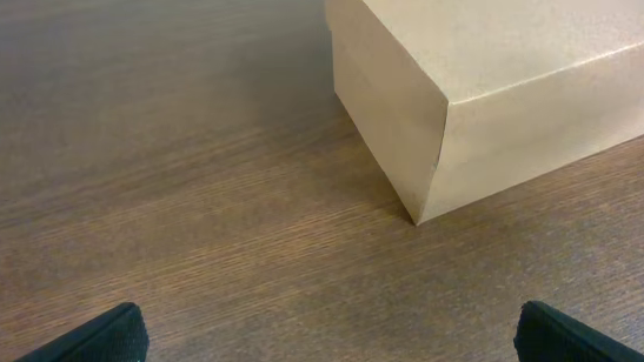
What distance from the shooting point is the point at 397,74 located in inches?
7.19

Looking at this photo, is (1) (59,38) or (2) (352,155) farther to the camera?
(1) (59,38)

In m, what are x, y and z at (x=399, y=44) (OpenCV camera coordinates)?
(0.035, -0.061, 0.170)

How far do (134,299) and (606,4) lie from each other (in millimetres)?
286

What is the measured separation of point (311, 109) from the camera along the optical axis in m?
0.295

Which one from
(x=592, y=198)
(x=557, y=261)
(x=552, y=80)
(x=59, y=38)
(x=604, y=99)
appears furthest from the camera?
(x=59, y=38)

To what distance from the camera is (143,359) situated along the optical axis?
0.095 m

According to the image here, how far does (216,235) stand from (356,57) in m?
0.137

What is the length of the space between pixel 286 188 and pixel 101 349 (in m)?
0.178

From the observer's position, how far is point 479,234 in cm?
22.3

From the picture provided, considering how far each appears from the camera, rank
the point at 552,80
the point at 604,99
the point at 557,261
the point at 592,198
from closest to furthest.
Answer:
the point at 552,80 → the point at 604,99 → the point at 557,261 → the point at 592,198

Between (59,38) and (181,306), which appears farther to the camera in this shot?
(59,38)

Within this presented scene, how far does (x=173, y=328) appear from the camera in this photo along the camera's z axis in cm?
20.5

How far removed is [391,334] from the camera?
195 millimetres

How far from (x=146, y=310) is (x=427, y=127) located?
0.178 m

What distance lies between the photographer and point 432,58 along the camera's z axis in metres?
0.162

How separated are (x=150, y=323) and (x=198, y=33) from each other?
0.270 metres

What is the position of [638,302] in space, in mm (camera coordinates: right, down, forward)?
(168, 65, 194)

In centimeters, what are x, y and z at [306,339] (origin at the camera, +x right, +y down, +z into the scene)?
(-0.8, 8.2, 19.6)

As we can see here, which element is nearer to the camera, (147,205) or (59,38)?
(147,205)

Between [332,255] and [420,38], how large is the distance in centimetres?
12.6

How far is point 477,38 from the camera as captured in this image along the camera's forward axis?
0.167 meters

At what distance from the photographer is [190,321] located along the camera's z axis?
206 millimetres
